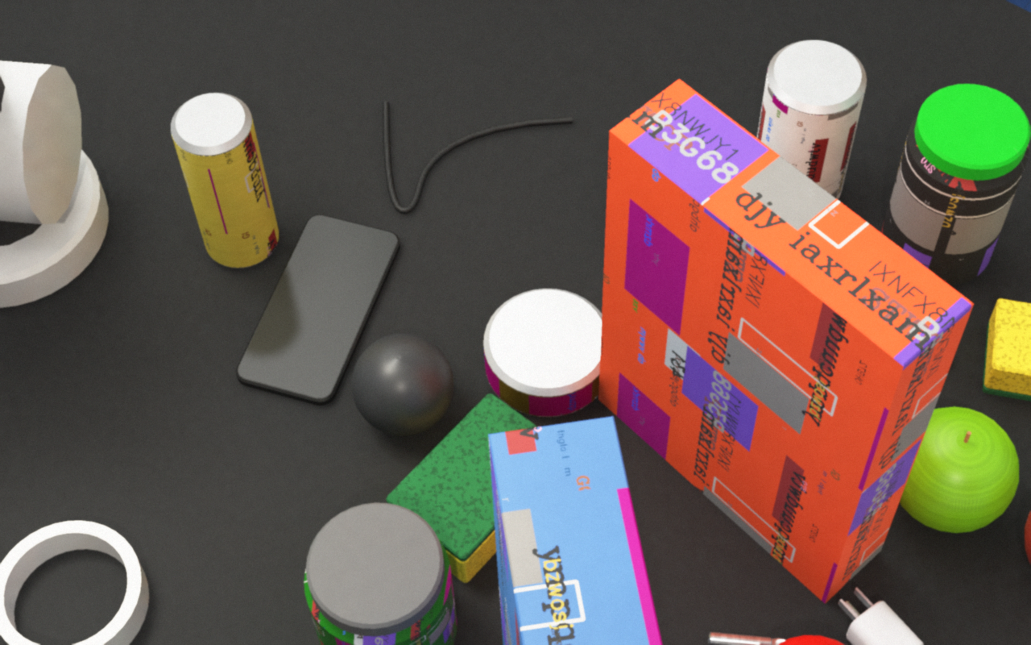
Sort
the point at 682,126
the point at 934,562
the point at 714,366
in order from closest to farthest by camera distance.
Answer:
the point at 682,126 → the point at 714,366 → the point at 934,562

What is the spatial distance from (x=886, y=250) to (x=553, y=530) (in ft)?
0.74

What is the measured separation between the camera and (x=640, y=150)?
2.845ft

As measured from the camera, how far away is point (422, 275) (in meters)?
1.17

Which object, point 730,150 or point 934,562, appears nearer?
point 730,150

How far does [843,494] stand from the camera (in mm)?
919

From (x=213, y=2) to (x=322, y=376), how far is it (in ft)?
1.22

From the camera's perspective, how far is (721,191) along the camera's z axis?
85.1 centimetres

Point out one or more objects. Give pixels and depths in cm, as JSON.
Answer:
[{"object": "box", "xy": [766, 337], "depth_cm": 87.9}]

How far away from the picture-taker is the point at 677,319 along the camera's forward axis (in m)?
0.95

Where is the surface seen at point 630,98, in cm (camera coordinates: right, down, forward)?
(8.7, -16.9, 125.4)

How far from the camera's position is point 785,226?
2.750 feet

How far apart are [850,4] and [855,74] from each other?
222mm

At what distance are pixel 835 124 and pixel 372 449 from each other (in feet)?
1.23

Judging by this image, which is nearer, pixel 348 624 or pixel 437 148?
pixel 348 624

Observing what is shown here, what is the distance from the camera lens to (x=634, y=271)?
953mm

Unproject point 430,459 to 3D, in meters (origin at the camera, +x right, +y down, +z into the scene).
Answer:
(-0.054, 0.087, 1.044)

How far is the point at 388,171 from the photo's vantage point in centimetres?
121.4
